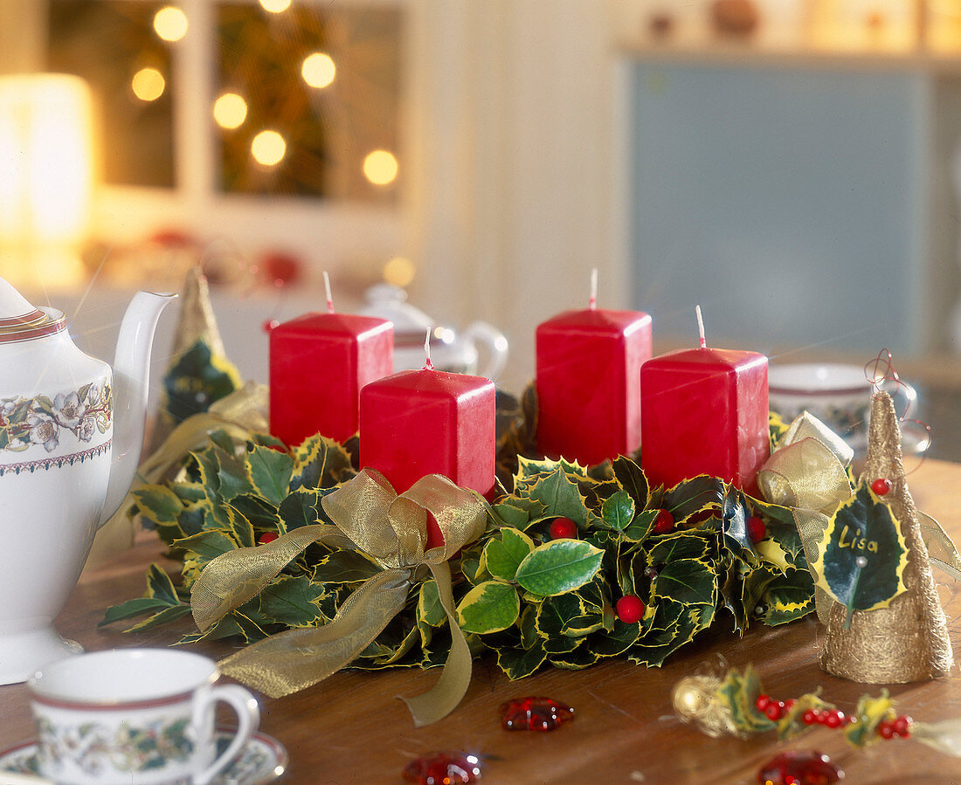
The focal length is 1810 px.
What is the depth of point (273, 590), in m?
0.976
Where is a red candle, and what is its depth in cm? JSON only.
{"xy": [430, 430], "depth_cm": 96.3}
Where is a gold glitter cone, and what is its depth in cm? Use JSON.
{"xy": [907, 614], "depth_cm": 91.3}
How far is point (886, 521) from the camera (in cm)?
90.5
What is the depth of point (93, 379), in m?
0.955
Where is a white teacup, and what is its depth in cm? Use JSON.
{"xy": [832, 397], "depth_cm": 124.7}
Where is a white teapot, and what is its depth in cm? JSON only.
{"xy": [440, 337], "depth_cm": 128.1}
